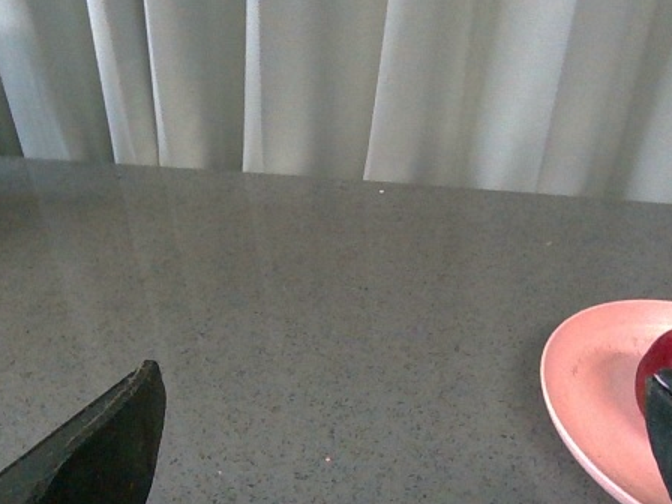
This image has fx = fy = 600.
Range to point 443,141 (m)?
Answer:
roughly 0.730 meters
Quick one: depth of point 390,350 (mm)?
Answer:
roughly 474 millimeters
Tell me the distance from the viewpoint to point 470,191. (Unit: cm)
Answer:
roughly 74.2 centimeters
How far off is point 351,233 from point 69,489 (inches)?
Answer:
roughly 22.6 inches
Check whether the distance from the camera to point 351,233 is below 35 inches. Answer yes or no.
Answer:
yes
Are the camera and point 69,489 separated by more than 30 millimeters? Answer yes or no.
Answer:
yes
